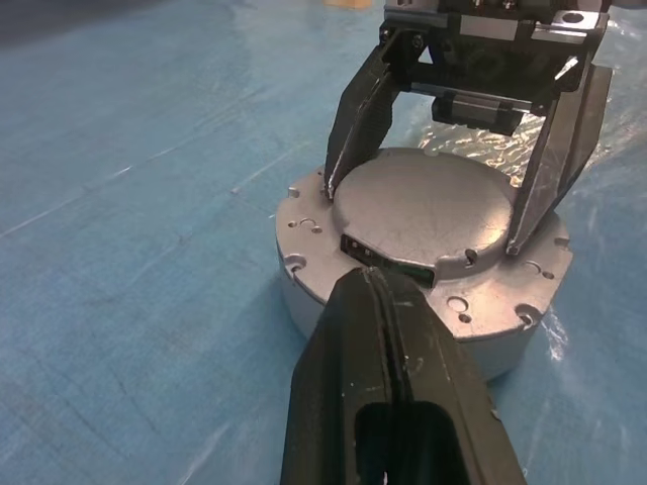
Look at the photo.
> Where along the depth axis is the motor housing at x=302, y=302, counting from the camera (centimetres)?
11.6 centimetres.
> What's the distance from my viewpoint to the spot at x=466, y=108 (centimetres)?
16.7 centimetres.
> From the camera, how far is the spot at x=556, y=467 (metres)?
0.112 metres.
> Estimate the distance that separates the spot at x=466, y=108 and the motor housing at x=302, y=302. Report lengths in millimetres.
112 millimetres.
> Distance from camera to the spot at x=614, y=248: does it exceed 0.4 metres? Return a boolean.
False
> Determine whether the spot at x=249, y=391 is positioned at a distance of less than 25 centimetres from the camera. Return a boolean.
True
